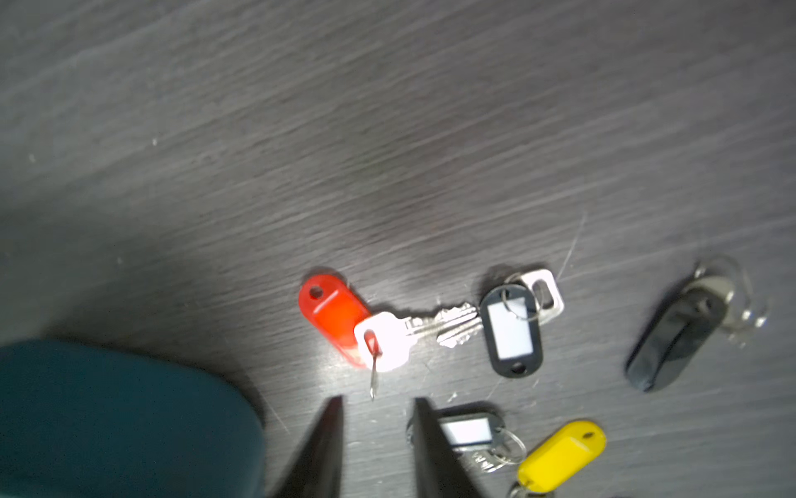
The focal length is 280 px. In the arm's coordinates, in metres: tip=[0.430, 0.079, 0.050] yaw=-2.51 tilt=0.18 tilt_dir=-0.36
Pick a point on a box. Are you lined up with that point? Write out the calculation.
Box: at (108, 409)
Spot straight below the gripper: (396, 343)
Gap right in the picture ≈ -0.110 m
Gap up in the picture ≈ -0.013 m
Picture right, in the arm's axes = (cos(yaw), sin(yaw)) = (cos(-2.51), sin(-2.51)) = (-0.807, -0.590)
Picture up, in the arm's axes = (-sin(yaw), cos(yaw)) = (0.590, -0.807)
Move = gap right × picture right + gap up × picture up = -0.110 × (-0.807, -0.590) + (-0.013) × (0.590, -0.807) = (0.081, 0.075) m
New position = tip + move = (0.430, 0.079) + (0.081, 0.075) = (0.511, 0.154) m
Length of the move = √(0.081² + 0.075²) = 0.110 m
Lined up (within 0.02 m)? 0.110 ≥ 0.02, so no
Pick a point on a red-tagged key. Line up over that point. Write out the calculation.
Red-tagged key: at (336, 314)
Spot straight below the gripper: (396, 343)
Gap right in the picture ≈ -0.026 m
Gap up in the picture ≈ 0.014 m
Picture right, in the arm's axes = (cos(yaw), sin(yaw)) = (cos(-2.51), sin(-2.51)) = (-0.807, -0.590)
Picture up, in the arm's axes = (-sin(yaw), cos(yaw)) = (0.590, -0.807)
Move = gap right × picture right + gap up × picture up = -0.026 × (-0.807, -0.590) + 0.014 × (0.590, -0.807) = (0.029, 0.004) m
New position = tip + move = (0.430, 0.079) + (0.029, 0.004) = (0.459, 0.083) m
Length of the move = √(0.029² + 0.004²) = 0.029 m
Lined up already (within 0.02 m)? 0.029 ≥ 0.02, so no
